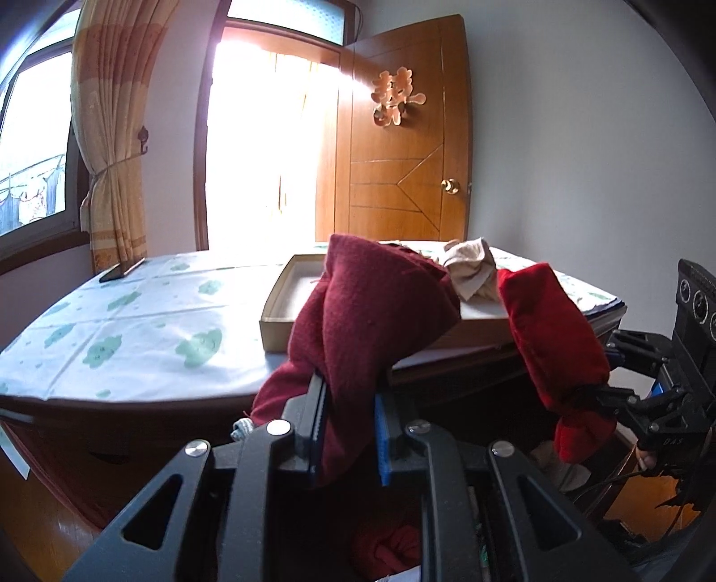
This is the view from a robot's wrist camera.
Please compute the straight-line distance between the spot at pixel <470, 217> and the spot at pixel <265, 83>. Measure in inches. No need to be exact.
About 103 in.
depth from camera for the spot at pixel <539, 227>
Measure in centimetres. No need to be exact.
About 82 cm.
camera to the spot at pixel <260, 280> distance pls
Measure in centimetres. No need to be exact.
About 41 cm.
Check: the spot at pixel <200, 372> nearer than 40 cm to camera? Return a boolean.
True
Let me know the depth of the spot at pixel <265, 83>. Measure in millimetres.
About 2063 mm.
